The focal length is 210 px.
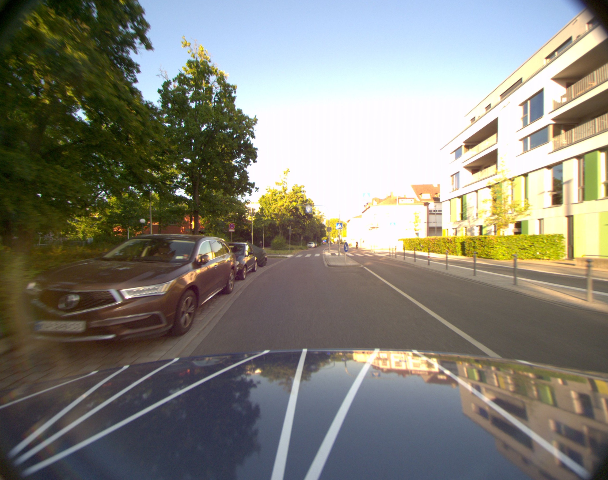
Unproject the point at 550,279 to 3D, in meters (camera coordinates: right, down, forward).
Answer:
(10.18, 1.55, 8.87)

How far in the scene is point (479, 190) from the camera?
21921 mm

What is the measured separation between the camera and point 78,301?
256cm

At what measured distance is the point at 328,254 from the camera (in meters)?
25.5

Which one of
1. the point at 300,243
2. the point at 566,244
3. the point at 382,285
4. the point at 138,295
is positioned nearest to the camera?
the point at 138,295

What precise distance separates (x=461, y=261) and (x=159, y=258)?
18964 mm

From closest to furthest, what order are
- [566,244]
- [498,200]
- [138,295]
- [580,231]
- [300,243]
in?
[138,295] < [580,231] < [566,244] < [498,200] < [300,243]

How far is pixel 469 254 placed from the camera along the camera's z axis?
17678mm

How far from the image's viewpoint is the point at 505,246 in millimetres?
14648

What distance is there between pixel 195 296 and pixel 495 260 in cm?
1888

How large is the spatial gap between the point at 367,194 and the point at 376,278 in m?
12.3

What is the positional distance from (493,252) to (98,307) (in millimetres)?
20137

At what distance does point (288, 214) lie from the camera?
37.5 m

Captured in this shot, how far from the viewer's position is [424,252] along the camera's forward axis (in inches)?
1013

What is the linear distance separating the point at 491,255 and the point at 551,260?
3.02 metres

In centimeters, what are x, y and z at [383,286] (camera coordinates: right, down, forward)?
(280, 158, 760)

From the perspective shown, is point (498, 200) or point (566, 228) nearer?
point (566, 228)

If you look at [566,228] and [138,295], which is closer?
[138,295]

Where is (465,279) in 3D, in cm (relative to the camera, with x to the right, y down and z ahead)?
(711, 163, 948)

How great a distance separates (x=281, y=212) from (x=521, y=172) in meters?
29.0

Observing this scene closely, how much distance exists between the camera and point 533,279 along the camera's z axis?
9051 millimetres

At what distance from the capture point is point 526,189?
17.3 metres
